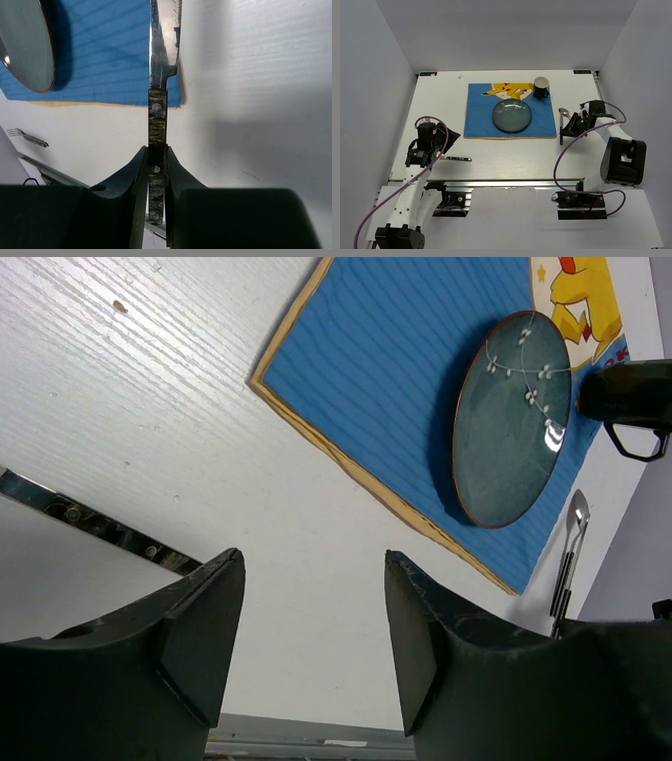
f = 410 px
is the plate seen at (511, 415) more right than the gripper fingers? Yep.
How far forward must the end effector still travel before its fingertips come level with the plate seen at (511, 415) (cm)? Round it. Around 27 centimetres.
